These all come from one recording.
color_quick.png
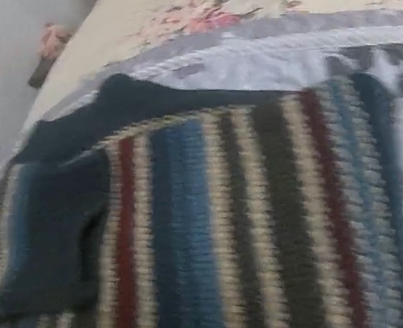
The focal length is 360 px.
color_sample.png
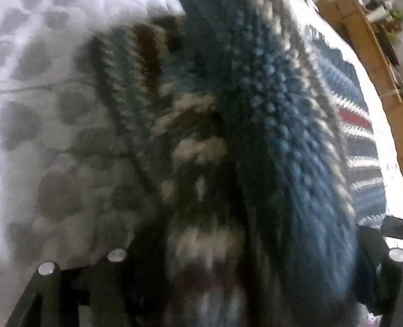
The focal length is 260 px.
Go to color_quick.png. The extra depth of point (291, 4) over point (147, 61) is 44.5 cm.
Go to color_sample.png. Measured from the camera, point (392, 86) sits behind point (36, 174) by 130.9 cm.
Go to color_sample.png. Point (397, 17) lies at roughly 164.6 cm from the camera.
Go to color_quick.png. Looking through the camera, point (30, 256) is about 20.6 cm away.
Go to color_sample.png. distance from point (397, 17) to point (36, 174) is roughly 277.0 cm
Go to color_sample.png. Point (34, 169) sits 9.3 cm from the camera.
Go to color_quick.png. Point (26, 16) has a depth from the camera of 180.5 cm.
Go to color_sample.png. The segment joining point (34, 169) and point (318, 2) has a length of 251.3 cm.
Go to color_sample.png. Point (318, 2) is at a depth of 184.8 cm.
